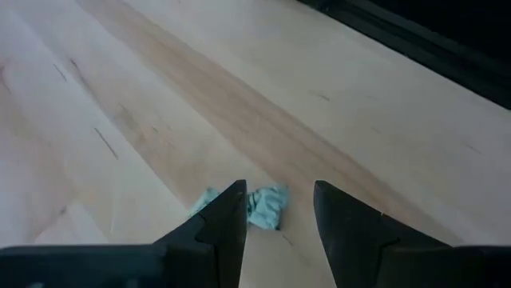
Operator: Lateral offset, tool tip to the wrapper at (257,207) (centimetres)? Answer in a sentence.
Robot: Seen from the wrist camera, the wrapper at (257,207) is offset from the fingertips by 1.0 cm to the left.
Operator: how far in front of the tool tip is the wrapper at (257,207), along the approach
(in centimetres) Answer in a sentence.
Robot: The remaining forward travel before the fingers are even with the wrapper at (257,207) is 1.1 cm.
